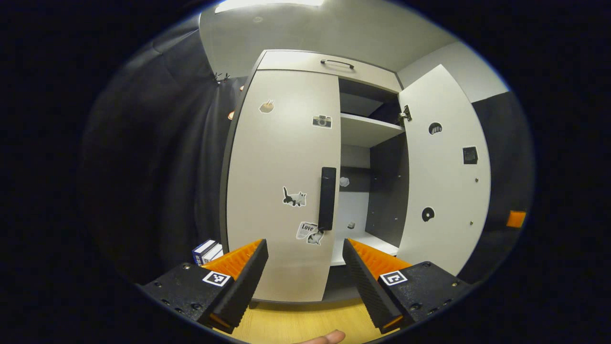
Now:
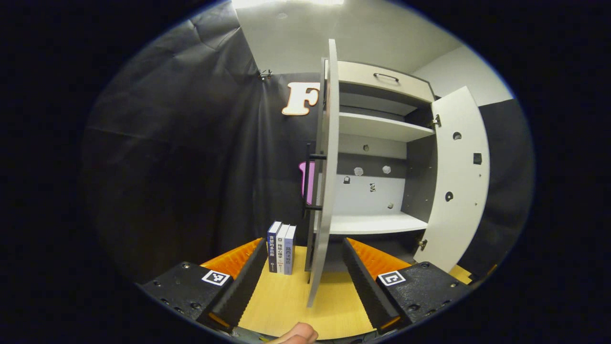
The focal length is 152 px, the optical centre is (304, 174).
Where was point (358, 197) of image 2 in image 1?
hidden
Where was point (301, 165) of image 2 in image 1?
hidden
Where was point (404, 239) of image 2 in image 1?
hidden
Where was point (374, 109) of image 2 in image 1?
hidden
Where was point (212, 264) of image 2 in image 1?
on the gripper
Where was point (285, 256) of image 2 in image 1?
hidden
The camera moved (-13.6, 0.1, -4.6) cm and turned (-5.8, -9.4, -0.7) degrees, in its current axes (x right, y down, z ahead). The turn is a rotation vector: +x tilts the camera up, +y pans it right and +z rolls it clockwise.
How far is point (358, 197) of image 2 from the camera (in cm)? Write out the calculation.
In image 1: hidden, so can't triangulate
Depth by eye ≈ 72.0 cm
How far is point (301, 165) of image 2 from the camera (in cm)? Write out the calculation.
In image 1: hidden, so can't triangulate
Depth by eye ≈ 86.6 cm
